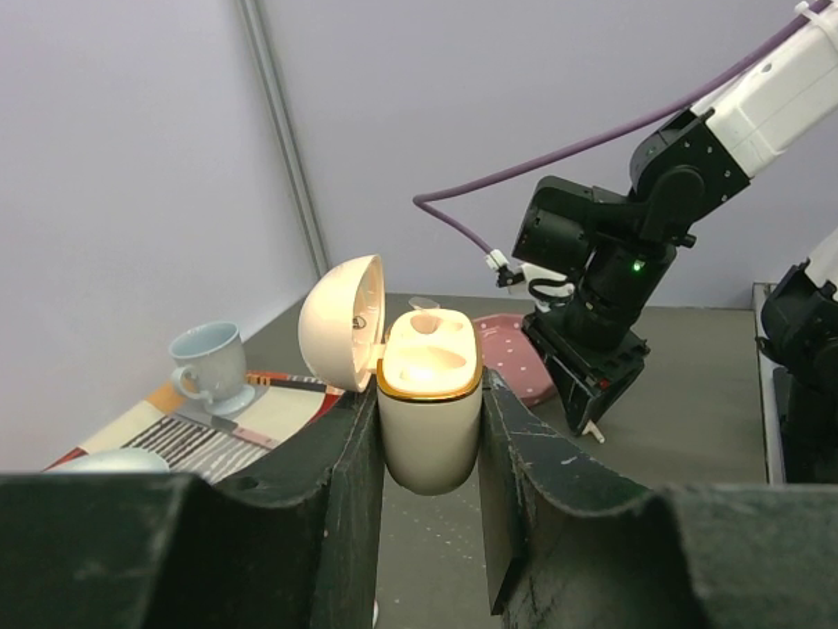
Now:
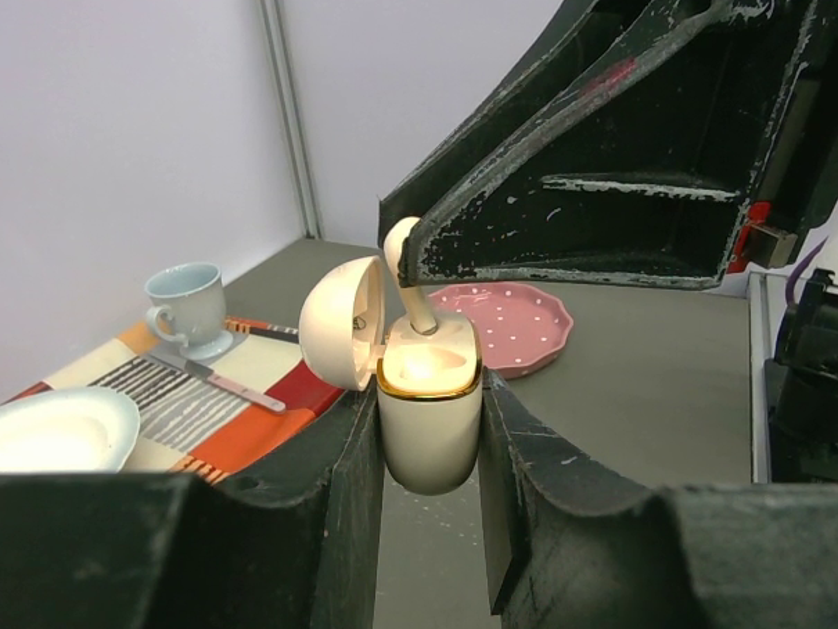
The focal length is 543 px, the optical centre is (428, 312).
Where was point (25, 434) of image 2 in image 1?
hidden
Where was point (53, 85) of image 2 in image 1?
[77, 171]
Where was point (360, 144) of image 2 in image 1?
[364, 196]
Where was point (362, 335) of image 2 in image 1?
moved
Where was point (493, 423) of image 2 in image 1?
on the gripper
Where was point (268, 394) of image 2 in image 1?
hidden
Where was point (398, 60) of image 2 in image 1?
[392, 114]
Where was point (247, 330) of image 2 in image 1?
[267, 382]
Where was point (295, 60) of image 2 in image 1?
[297, 123]
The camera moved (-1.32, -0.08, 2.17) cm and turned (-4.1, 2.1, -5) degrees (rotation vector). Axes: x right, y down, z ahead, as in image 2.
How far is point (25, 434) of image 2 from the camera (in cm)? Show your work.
Match in image 1: hidden, so can't triangulate
Depth ~ 51.7 cm
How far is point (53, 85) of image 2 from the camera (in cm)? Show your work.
Match in image 1: (77, 171)
Lens distortion: small
With the camera's turn undone = (77, 171) rotated by (4.1, -2.1, 5) degrees = (55, 92)
Shift in y = 92 - 85 = 7 px, too small to triangulate
Depth ~ 59.3 cm
